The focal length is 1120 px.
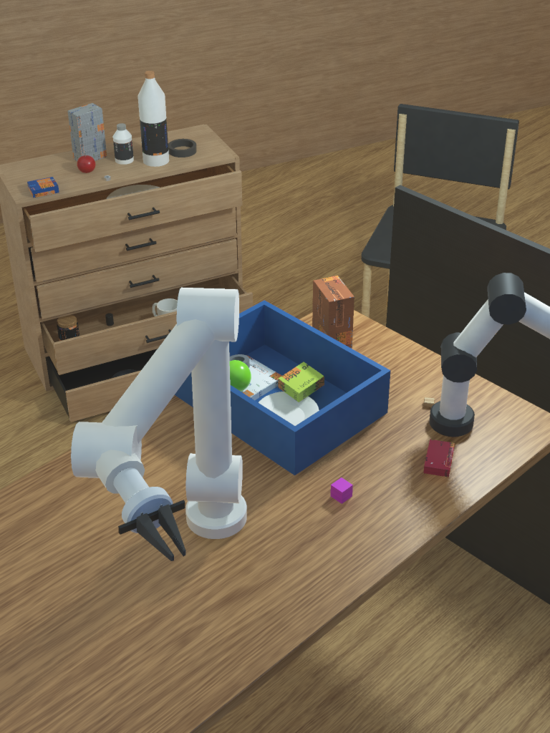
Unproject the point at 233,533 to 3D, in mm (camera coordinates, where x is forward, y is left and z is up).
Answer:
(2222, 83, -332)

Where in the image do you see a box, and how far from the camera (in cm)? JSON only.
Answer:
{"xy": [439, 458], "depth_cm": 238.1}

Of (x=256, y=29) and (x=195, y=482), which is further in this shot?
(x=256, y=29)

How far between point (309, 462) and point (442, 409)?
0.325 meters

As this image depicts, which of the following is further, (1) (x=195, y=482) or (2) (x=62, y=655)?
(1) (x=195, y=482)

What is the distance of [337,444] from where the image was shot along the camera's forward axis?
8.008ft

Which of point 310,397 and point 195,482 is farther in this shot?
point 310,397

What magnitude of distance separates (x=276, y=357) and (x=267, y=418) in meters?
0.378

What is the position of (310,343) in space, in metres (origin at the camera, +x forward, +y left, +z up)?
(2.614, -0.083, 0.054)

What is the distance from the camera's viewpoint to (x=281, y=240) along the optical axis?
484.2 cm

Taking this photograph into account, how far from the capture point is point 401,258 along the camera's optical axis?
118.72 inches

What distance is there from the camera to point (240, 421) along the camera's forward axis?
2436 mm

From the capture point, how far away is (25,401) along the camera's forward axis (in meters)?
3.943

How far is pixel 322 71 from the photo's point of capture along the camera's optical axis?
5260 mm

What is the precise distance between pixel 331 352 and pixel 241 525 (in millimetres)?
524

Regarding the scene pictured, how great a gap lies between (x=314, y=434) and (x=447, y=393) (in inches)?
12.22

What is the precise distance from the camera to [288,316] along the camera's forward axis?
2.639 metres

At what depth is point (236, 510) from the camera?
7.340ft
